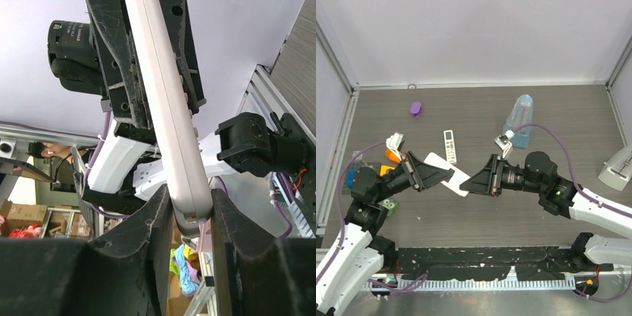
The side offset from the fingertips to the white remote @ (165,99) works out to 1.1 cm to the left.
